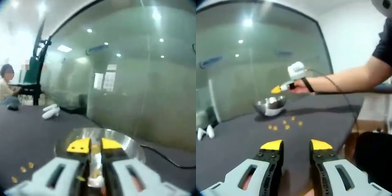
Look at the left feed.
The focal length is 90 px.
### From where this photo was taken, how far away is the point at (59,30)? Reply in plain English.
Maybe 141.1 cm.

### What's the camera's distance to the bowl at (124,141)? Reply in plain English.
Around 21.3 cm.

### What distance separates the point at (140,140) from the bowl at (124,141)? Reply in plain English.
Close to 21.0 cm.

### is the point at (75,93) nearer to camera compared to the point at (140,140)
True or false?
False

